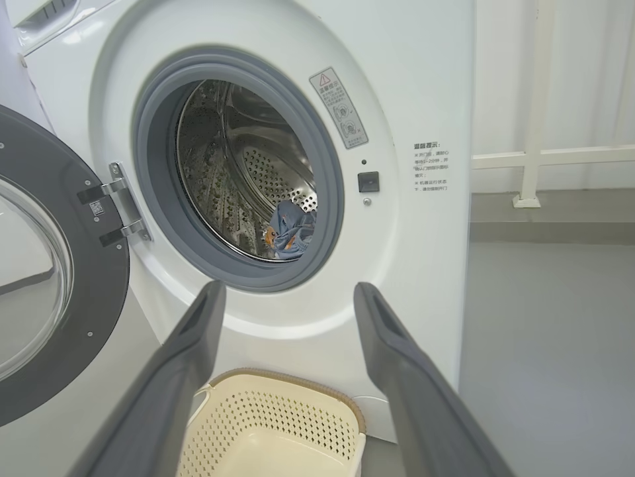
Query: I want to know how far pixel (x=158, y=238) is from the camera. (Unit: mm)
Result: 520 millimetres
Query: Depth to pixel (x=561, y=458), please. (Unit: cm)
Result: 48.3 centimetres
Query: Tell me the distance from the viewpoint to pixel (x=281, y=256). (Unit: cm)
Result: 54.2 centimetres
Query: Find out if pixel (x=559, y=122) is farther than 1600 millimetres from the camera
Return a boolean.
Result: false
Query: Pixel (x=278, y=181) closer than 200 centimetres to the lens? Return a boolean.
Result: true
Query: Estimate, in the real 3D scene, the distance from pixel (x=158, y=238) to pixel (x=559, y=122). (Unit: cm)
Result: 106.5 centimetres
